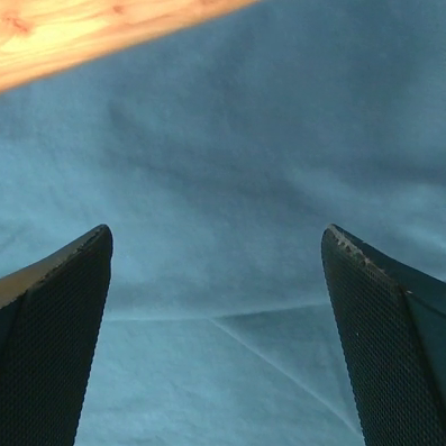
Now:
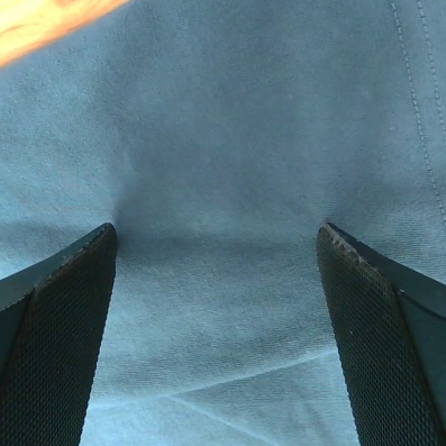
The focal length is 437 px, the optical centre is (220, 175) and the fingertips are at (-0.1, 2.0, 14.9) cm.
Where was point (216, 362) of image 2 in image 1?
[264, 293]
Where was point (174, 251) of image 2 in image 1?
[242, 199]
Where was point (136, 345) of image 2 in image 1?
[199, 270]
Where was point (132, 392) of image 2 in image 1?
[190, 309]
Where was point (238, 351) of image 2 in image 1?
[283, 286]
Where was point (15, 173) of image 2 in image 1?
[140, 114]
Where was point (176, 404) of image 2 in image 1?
[223, 331]
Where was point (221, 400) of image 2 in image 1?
[261, 333]
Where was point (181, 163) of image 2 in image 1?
[265, 126]
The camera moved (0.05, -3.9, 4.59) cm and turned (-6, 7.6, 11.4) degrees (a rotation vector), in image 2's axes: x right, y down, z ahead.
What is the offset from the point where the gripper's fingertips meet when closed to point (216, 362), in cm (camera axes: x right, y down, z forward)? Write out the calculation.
Match in image 1: (264, 293)
Lens distortion: small
Without the rotation = (264, 293) rotated by (6, -7.6, -11.4) degrees = (223, 240)
Parallax in y = 240 - 362 = -122 px
Pixels from centre = 240 - 175 = 65 px
Depth = (focal length × move down - pixels from centre × move ahead) / parallax = (437 × (-3.9) - 65 × 4.59) / (-122) = (-1704.3 - 298.35) / (-122) = -2002.65 / (-122) = 16.4 cm
Right of the camera = (x - centre x) × depth / focal length = (216 - 220) × 16.4 / 437 = -0.2 cm
Down from the camera = (y - centre y) × depth / focal length = (362 - 175) × 16.4 / 437 = 7.0 cm
Offset = (right, down, depth) - fingertips = (-0.2, 7.0, 16.4) - (-0.1, 2.0, 14.9) = (-0.1, 5.0, 1.5) cm
Is that point where the fingertips would close? no
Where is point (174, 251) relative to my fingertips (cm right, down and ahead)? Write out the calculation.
Match in image 1: (242, 199)
Lens distortion: small
Without the rotation = (242, 199) rotated by (6, -7.6, -11.4) degrees = (184, 154)
Parallax in y = 154 - 251 = -97 px
Pixels from centre = 154 - 175 = -21 px
Depth = (focal length × move down - pixels from centre × move ahead) / parallax = (437 × (-3.9) - (-21) × 4.59) / (-97) = (-1704.3 - (-96.39)) / (-97) = -1607.91 / (-97) = 16.6 cm
Right of the camera = (x - centre x) × depth / focal length = (174 - 220) × 16.6 / 437 = -1.7 cm
Down from the camera = (y - centre y) × depth / focal length = (251 - 175) × 16.6 / 437 = 2.9 cm
Offset = (right, down, depth) - fingertips = (-1.7, 2.9, 16.6) - (-0.1, 2.0, 14.9) = (-1.6, 0.9, 1.7) cm
Is that point where the fingertips would close? maybe
